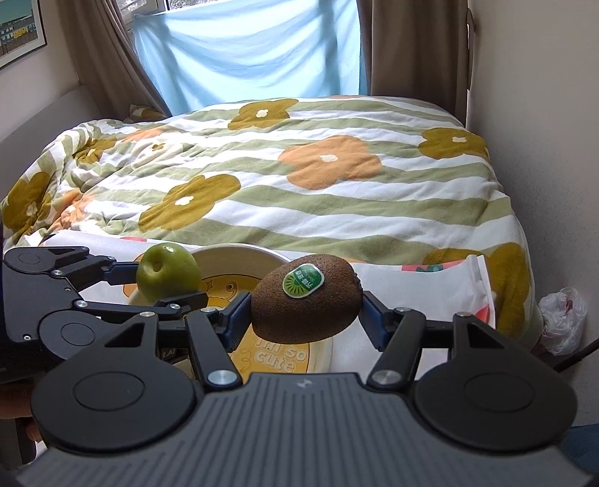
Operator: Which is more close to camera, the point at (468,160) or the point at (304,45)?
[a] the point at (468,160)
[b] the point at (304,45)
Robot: [a] the point at (468,160)
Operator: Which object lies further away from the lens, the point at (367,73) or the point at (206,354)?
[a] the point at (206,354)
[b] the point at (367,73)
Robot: [b] the point at (367,73)
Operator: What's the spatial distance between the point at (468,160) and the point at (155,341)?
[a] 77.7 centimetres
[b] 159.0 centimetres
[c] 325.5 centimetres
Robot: [a] 77.7 centimetres
